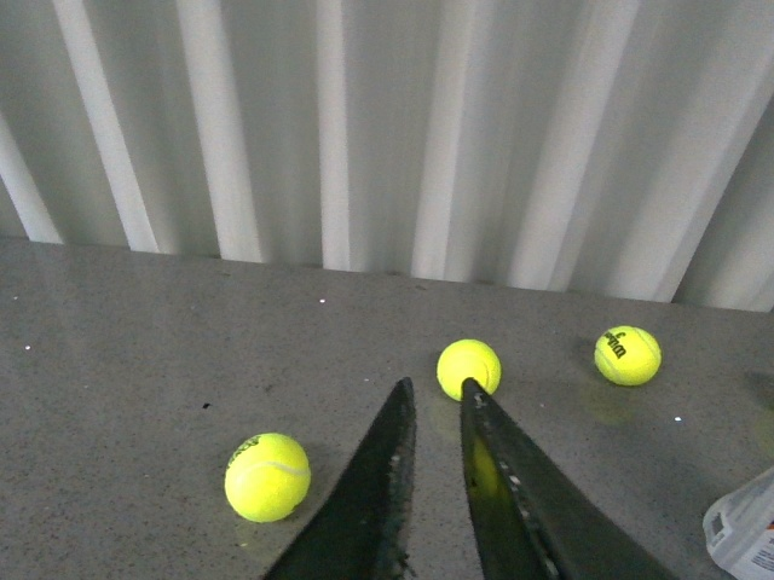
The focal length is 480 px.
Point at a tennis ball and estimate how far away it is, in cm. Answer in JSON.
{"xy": [267, 471], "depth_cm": 36.9}
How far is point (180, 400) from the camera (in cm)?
50.0
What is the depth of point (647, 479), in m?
0.458
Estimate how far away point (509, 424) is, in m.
0.083
